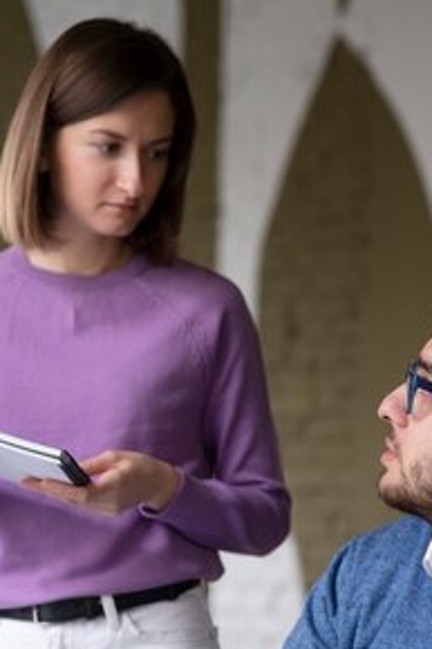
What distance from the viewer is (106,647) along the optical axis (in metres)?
2.25

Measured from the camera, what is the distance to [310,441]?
18.7 feet

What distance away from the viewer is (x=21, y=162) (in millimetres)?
2473

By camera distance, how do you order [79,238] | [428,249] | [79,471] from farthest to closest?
[428,249] > [79,238] > [79,471]

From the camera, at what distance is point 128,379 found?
2394 mm

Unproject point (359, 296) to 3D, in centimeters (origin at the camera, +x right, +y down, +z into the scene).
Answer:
(43, -8, 561)

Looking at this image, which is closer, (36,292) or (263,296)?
(36,292)

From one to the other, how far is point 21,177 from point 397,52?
3.31m

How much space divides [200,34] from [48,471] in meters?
4.15

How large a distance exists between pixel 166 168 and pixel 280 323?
330 centimetres

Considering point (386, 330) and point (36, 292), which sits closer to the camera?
point (36, 292)

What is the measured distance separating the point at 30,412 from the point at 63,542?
0.63ft

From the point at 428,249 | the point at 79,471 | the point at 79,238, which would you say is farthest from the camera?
the point at 428,249

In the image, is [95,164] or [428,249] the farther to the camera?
[428,249]

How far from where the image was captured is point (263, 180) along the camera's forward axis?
5.90 m

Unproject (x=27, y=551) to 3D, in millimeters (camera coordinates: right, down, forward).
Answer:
(-238, 287, 2328)

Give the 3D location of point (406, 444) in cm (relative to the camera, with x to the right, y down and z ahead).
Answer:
(21, 13, 201)

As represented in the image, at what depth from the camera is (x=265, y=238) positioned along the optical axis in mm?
5876

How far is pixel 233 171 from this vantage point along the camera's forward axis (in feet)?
19.6

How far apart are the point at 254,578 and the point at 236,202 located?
1205 millimetres

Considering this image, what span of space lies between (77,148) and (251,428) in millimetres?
434

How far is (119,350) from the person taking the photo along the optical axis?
2.41 meters

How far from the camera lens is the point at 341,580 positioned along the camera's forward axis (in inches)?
79.2
